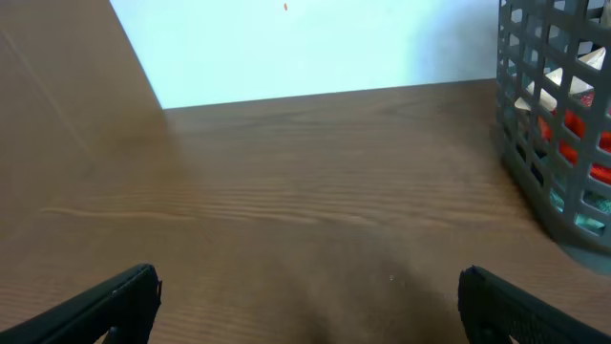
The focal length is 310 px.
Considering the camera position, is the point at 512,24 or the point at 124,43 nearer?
the point at 512,24

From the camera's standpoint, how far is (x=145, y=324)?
0.294 feet

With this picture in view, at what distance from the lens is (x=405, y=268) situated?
27.8cm

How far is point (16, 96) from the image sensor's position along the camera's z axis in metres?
0.451

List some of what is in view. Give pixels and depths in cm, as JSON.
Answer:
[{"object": "pale wall", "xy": [305, 48], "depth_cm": 58.6}]

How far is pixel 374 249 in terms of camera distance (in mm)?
302

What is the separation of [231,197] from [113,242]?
15.4 centimetres

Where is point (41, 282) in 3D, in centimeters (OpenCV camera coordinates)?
(-30.4, 12.5, 34.9)

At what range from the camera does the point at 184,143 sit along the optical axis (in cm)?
57.0

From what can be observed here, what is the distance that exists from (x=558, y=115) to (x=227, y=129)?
0.491m

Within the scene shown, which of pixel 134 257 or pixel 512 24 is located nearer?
pixel 512 24

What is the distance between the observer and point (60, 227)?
0.429 meters

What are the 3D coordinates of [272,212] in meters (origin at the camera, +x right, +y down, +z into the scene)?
(-0.043, 0.048, 0.372)

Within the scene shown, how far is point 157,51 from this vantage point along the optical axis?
0.652 metres

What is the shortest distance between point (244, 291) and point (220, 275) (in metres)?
0.037

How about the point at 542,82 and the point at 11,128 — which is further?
the point at 11,128

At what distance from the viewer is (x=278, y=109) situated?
61.4cm

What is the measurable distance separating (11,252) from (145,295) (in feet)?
1.540
